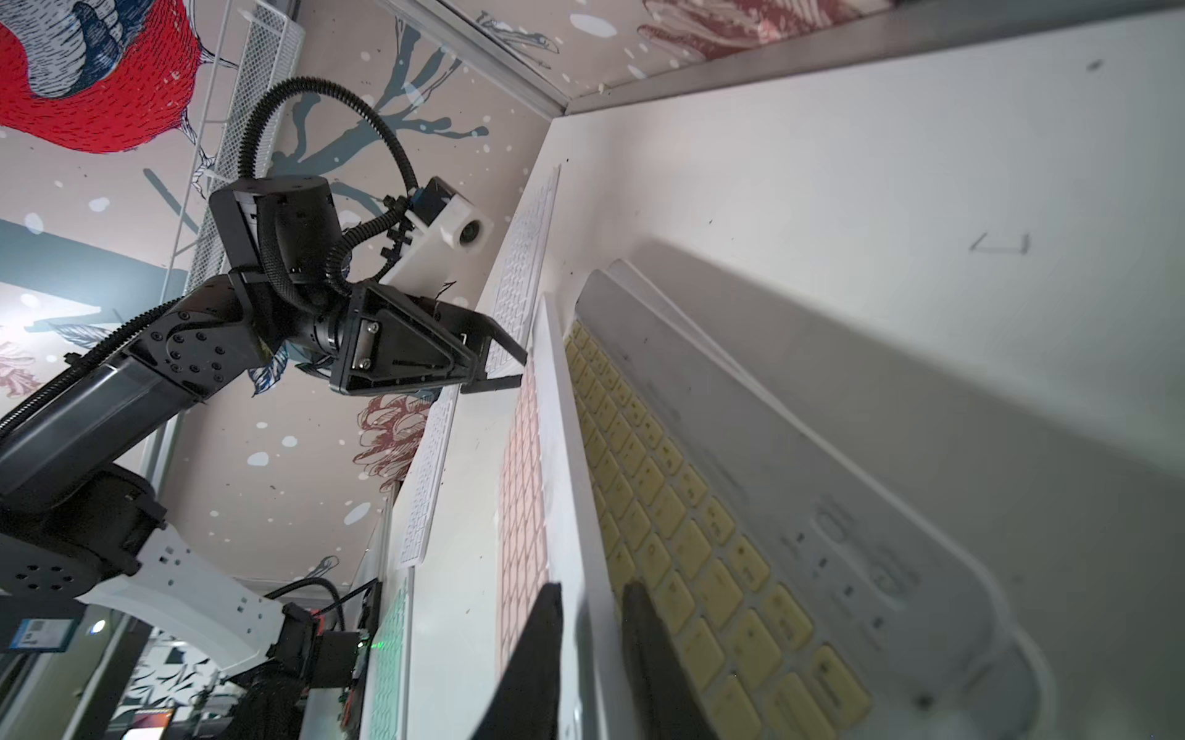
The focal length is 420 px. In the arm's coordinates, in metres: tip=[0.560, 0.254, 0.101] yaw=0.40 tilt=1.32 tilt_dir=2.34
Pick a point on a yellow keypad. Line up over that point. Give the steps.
Yellow keypad: at (674, 512)
Going straight down, the gripper lands at: (739, 626)
Error right in the picture ≈ -0.020 m
Error up in the picture ≈ 0.037 m
Picture right, in the arm's axes = (cos(yaw), sin(yaw)) = (cos(0.40), sin(0.40)) = (0.921, 0.389)
Picture up, in the arm's axes = (-sin(yaw), cos(yaw)) = (-0.389, 0.921)
Move = error right × picture right + error up × picture up = -0.020 × (0.921, 0.389) + 0.037 × (-0.389, 0.921) = (-0.033, 0.026) m
Target = tip + move = (0.560, 0.254) + (-0.033, 0.026) = (0.527, 0.280) m
Length of the move = √((-0.033)² + 0.026²) = 0.042 m
Lined up before the move (within 0.02 m)? 0.042 ≥ 0.02, so no
